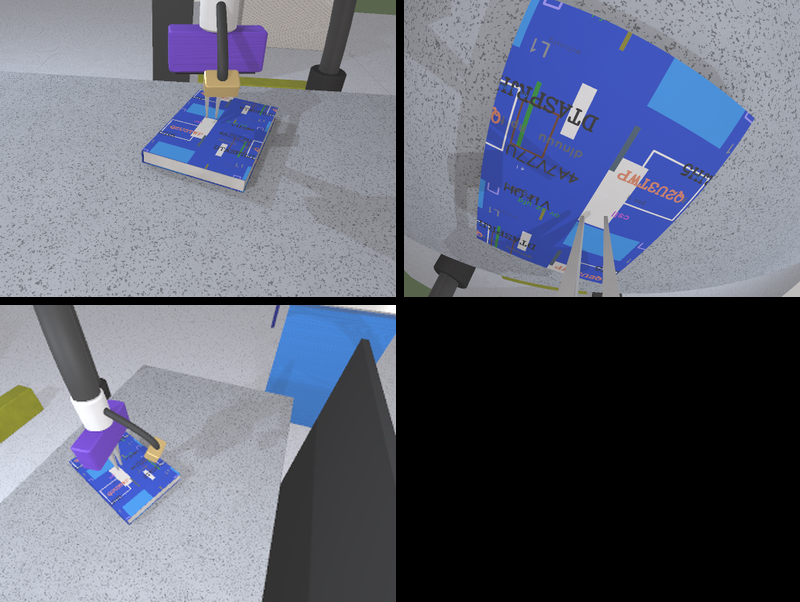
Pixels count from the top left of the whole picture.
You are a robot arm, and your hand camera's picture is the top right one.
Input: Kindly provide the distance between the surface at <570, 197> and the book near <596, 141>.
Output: About 54 mm.
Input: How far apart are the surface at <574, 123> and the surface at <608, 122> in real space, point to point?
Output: Roughly 22 mm.
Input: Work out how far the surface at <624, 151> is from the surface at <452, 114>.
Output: Best guess: 158 mm.
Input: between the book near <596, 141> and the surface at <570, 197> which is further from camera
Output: Looks like the surface at <570, 197>.
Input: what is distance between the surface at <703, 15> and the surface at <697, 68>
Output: Close to 42 mm.
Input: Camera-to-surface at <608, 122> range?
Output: Close to 129 mm.
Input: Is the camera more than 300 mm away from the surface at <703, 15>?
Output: no
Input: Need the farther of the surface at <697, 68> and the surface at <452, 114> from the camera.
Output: The surface at <452, 114> is more distant.
